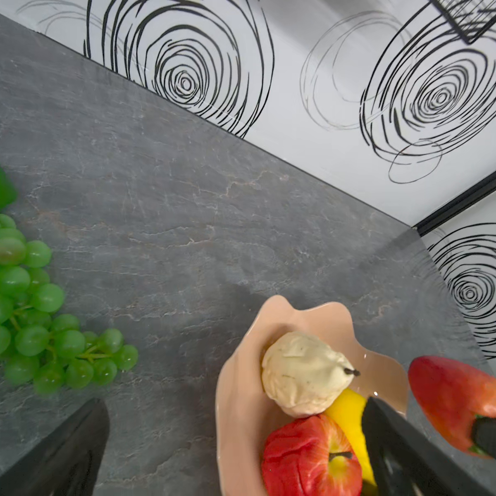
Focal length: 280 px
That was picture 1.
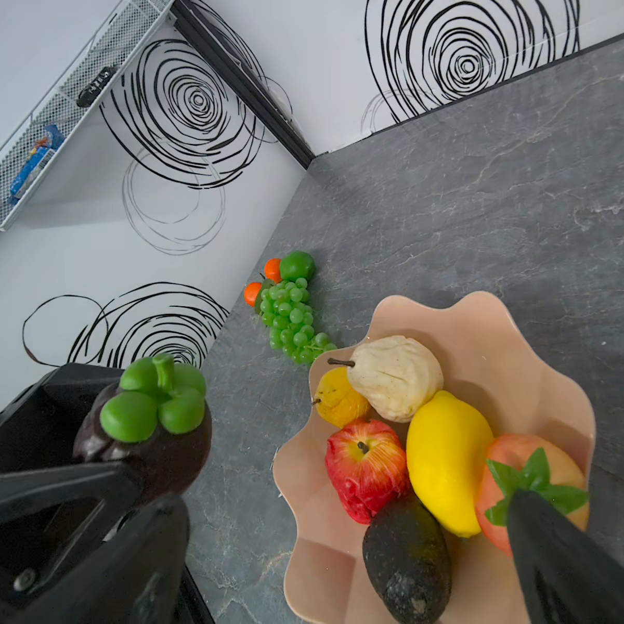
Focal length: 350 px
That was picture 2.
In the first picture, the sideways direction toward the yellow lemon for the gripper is right.
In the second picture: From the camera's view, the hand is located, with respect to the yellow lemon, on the left.
